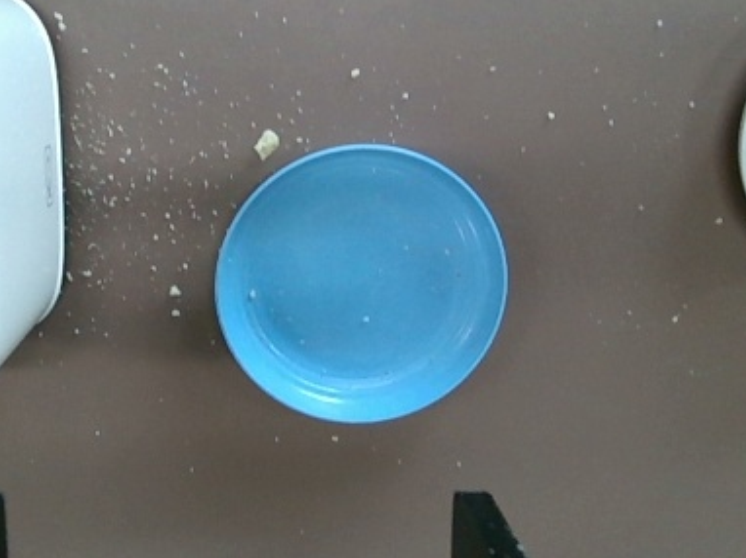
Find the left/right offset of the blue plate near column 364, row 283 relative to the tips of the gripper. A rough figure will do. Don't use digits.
Sixty-eight millimetres right
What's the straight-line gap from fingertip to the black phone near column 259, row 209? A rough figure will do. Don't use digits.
Not in view
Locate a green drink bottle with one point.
Not in view
